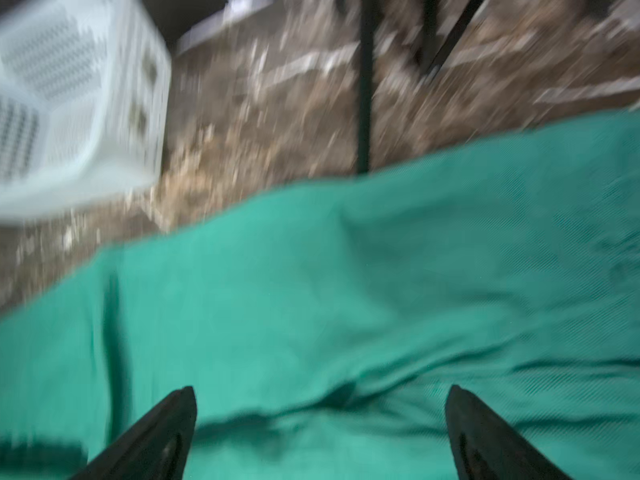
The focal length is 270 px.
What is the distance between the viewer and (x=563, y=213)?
204 mm

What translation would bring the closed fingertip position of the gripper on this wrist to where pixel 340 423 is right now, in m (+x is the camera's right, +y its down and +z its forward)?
(0.016, 0.079, 0.110)

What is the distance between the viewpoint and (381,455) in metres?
0.19

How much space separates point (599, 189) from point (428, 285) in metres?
0.14

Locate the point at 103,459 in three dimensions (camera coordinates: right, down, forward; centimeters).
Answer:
(-5.1, 4.8, 6.1)

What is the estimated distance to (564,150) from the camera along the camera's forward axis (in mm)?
217

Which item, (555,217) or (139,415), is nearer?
(555,217)

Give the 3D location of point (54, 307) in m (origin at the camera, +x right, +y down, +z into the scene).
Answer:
(-0.361, 0.085, 0.359)

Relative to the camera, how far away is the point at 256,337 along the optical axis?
0.832 ft

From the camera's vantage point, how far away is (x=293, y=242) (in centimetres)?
27.3

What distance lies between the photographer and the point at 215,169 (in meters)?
0.34

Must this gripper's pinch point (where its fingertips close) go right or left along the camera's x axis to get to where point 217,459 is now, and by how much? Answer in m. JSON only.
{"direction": "left", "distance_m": 0.082}

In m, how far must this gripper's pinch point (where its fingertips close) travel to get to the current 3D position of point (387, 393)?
0.14

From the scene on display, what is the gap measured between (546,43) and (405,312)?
0.26 m

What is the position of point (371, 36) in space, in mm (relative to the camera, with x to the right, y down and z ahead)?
(58, -215, 311)

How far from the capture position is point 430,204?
240mm

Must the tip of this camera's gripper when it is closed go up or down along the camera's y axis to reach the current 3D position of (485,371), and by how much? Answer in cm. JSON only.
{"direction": "down", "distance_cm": 3.6}

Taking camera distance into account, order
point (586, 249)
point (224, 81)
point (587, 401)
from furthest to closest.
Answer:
point (224, 81)
point (586, 249)
point (587, 401)

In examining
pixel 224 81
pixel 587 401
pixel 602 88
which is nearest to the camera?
pixel 587 401

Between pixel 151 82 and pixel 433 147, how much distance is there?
1.172 ft

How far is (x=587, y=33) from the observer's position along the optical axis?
0.23 metres

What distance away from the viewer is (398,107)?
0.909 ft

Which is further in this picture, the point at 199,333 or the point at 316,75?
the point at 316,75

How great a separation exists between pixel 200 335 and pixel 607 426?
318 mm

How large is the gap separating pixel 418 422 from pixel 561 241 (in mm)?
162

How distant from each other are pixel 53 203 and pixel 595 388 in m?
0.56

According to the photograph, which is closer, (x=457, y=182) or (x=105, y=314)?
(x=457, y=182)
